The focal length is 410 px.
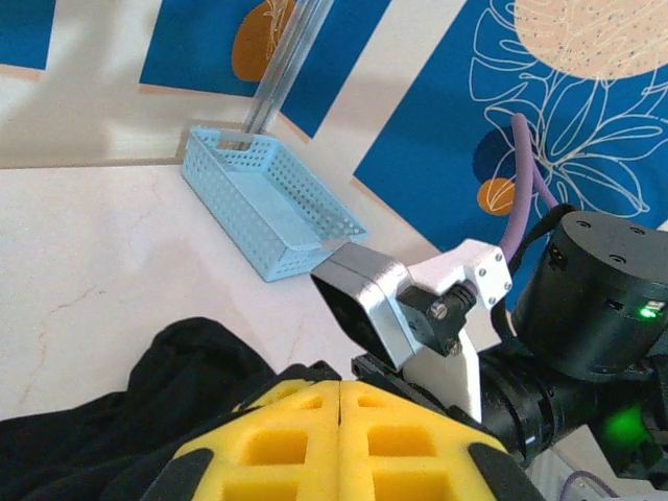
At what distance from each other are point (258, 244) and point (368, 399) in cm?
53.8

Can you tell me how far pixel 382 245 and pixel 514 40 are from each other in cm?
38.7

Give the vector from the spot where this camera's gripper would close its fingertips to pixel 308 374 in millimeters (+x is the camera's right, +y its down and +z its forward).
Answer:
(-14, 25, 105)

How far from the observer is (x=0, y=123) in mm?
496

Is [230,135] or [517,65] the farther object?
[230,135]

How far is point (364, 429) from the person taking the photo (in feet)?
0.227

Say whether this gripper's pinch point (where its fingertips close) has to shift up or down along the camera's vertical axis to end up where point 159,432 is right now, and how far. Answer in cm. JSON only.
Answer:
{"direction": "down", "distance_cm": 12.0}

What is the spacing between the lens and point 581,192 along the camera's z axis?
589mm

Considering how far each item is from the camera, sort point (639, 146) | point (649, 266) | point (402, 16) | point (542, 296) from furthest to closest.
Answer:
point (402, 16) → point (639, 146) → point (542, 296) → point (649, 266)

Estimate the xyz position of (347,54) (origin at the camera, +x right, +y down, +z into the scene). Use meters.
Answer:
(0.022, -0.348, 0.728)

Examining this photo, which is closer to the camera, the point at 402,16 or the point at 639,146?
the point at 639,146

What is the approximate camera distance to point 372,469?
0.191 feet

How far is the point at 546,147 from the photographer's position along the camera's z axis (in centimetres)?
60.1

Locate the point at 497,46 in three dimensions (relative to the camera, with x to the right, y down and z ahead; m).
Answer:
(0.242, -0.303, 0.606)

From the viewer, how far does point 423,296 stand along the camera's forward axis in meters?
0.142

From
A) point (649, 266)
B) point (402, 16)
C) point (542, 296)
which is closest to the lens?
point (649, 266)

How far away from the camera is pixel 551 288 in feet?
0.591

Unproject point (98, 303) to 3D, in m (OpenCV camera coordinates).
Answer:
(-0.257, 0.058, 0.443)

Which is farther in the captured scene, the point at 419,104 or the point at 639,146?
the point at 419,104

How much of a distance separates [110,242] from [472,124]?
1.810 feet

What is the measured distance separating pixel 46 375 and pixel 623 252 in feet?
1.441

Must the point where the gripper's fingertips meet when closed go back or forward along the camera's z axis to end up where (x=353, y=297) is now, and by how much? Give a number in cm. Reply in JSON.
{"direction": "forward", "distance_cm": 4.9}

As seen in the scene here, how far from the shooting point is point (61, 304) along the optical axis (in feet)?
1.378

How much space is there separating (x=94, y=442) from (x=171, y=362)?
8.8 cm

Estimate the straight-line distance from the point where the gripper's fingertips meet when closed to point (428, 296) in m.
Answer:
0.061

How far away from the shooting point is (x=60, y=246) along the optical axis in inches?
18.53

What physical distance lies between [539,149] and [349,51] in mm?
364
